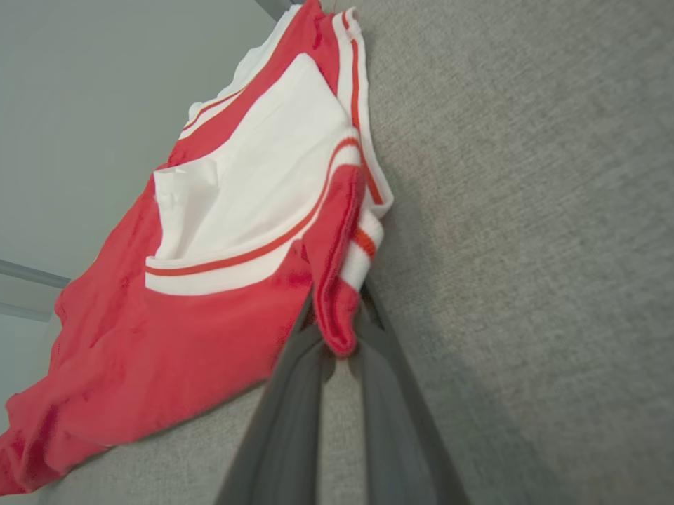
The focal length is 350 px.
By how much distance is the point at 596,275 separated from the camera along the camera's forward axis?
7.6cm

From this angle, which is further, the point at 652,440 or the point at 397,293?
the point at 397,293

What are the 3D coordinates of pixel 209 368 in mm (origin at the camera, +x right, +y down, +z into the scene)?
(-48, 44, 128)

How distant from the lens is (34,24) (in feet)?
1.581

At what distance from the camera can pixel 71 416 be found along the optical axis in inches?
7.82

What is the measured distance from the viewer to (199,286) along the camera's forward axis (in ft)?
0.471

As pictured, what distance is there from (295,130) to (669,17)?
0.123 metres

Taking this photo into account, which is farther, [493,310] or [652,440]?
[493,310]

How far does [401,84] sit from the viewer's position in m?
0.136

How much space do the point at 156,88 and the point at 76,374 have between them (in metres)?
0.553

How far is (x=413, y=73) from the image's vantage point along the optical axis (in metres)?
0.133

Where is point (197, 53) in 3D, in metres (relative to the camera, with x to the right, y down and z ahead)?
(-0.231, -0.330, 0.557)

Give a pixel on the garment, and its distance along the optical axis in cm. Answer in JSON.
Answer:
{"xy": [217, 280], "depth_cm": 13.8}

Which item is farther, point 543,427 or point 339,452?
point 339,452

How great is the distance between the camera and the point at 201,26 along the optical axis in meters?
0.527

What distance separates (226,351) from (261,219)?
0.168 feet

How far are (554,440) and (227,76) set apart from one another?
2.200 feet

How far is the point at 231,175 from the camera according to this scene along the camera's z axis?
0.575ft
